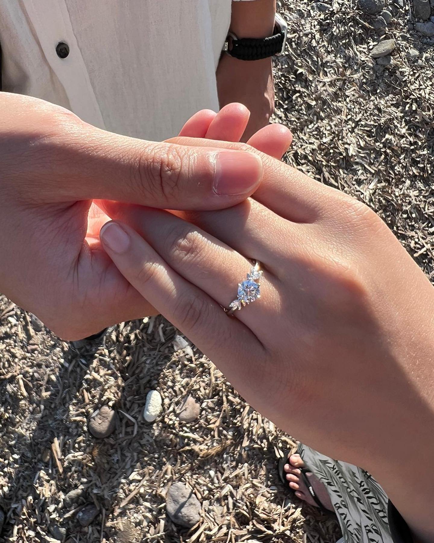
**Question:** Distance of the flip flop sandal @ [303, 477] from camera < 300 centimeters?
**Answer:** yes

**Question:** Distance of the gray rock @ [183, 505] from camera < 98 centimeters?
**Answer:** no

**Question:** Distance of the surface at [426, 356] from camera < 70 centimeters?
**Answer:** no

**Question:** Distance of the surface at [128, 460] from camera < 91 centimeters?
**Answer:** no

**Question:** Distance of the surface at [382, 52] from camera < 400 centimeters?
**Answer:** yes

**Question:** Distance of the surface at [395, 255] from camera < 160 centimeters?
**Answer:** yes

